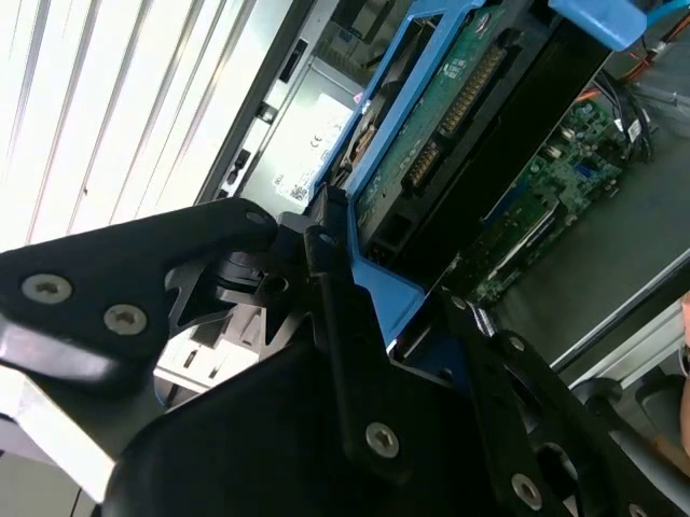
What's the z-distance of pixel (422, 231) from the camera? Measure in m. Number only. 0.126
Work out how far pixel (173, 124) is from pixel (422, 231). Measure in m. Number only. 0.395
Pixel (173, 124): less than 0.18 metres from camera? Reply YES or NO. NO.
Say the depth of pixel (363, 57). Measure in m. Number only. 0.395
